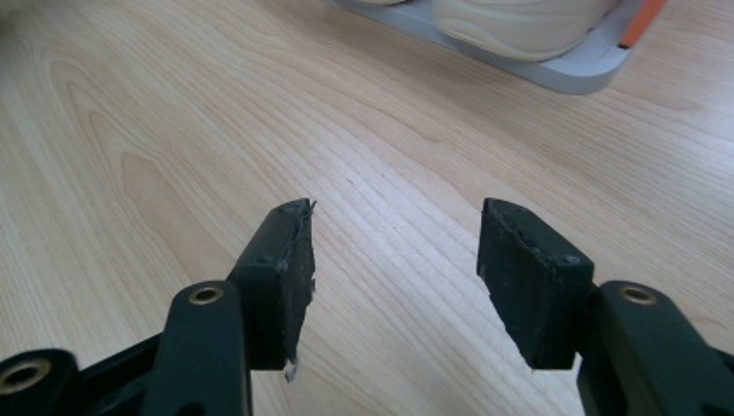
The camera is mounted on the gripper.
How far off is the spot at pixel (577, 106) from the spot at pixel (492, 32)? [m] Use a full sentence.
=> The distance from the spot at pixel (492, 32) to the spot at pixel (577, 106) is 0.060m.
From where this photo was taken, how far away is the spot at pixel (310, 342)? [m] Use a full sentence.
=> Seen from the camera, the spot at pixel (310, 342) lies at a depth of 0.161m.
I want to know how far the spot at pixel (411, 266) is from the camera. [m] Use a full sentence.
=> Along the camera's viewing axis, the spot at pixel (411, 266) is 0.169m out.
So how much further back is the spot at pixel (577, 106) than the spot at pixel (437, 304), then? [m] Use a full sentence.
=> The depth of the spot at pixel (577, 106) exceeds that of the spot at pixel (437, 304) by 0.037m.
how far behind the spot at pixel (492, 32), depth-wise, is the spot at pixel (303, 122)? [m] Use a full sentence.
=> The depth gap between the spot at pixel (492, 32) and the farther spot at pixel (303, 122) is 0.039m.
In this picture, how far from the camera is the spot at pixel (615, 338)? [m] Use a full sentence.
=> The range from the camera to the spot at pixel (615, 338) is 0.062m.
